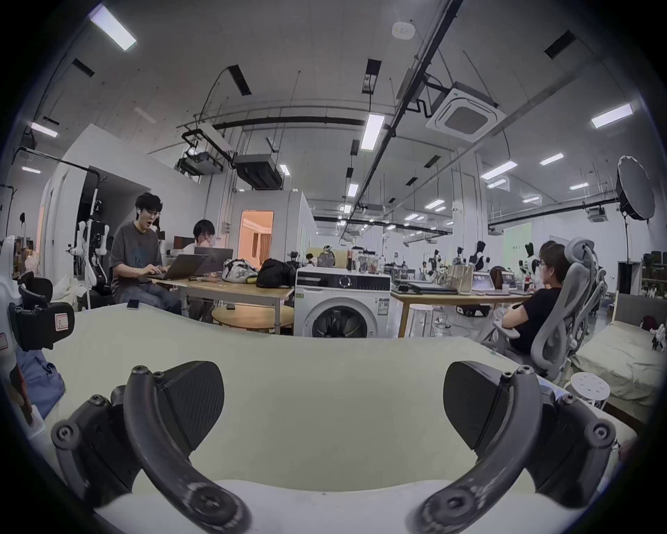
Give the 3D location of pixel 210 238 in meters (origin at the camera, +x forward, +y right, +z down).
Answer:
(1.610, -1.147, -0.267)

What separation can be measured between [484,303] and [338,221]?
714.3 cm

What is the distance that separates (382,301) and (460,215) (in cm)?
607.5

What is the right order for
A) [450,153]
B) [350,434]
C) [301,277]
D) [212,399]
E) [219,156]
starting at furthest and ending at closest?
1. [450,153]
2. [219,156]
3. [301,277]
4. [350,434]
5. [212,399]

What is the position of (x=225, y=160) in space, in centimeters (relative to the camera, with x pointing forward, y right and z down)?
(506.4, -339.0, -335.7)

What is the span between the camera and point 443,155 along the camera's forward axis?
5.779 meters

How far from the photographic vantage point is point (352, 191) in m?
6.776

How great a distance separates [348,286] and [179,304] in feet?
4.140

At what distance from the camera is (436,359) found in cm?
64.7

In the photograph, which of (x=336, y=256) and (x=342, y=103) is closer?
(x=342, y=103)

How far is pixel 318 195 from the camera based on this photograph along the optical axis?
8118 millimetres

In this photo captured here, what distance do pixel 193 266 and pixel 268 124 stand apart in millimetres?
6025

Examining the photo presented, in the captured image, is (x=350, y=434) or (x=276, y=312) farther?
(x=276, y=312)

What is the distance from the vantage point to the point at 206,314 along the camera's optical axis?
4.686ft

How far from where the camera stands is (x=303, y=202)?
651.8 centimetres

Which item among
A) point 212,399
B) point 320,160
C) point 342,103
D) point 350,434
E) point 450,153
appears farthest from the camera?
point 320,160

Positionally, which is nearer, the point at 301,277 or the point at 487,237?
the point at 301,277

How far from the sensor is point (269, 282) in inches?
42.71

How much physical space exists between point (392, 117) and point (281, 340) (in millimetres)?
4604

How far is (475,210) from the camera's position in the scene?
5.208m

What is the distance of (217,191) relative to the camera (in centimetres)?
516.0

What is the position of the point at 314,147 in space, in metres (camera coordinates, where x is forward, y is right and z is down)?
(6.504, -0.689, -4.480)

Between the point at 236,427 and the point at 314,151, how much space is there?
8.095m
